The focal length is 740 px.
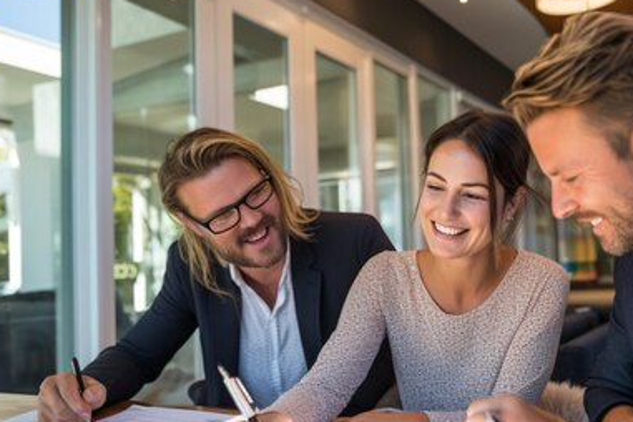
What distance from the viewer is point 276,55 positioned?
14.6 feet

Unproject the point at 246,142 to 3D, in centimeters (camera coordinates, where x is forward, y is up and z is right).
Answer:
(214, 19, -20)

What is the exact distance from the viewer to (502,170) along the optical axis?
1.60 meters

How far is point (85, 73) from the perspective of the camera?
309 centimetres

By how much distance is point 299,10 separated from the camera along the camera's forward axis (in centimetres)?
458

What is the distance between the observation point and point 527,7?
6360mm

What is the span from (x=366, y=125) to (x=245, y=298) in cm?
342

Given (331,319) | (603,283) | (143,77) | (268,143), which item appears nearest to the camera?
(331,319)

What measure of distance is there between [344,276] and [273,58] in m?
2.62

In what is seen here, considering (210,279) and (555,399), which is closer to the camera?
(555,399)

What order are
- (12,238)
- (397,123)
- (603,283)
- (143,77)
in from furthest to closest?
(603,283) → (397,123) → (143,77) → (12,238)

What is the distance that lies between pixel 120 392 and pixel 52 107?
5.47 feet

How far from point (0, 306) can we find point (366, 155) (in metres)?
3.00

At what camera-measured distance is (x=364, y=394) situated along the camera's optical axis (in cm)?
180

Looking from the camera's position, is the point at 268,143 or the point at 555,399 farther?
the point at 268,143

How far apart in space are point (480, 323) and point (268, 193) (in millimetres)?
721

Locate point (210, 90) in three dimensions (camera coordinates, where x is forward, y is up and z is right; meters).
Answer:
(3.79, 0.60, -0.52)

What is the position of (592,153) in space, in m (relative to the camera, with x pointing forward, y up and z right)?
(1.02, 0.08, 0.39)

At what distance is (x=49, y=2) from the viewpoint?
3062 mm

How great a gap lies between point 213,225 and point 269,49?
2.59m

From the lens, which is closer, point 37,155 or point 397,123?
point 37,155

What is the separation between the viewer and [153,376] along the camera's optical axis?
1.93 meters

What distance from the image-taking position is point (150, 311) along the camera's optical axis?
2.09 meters
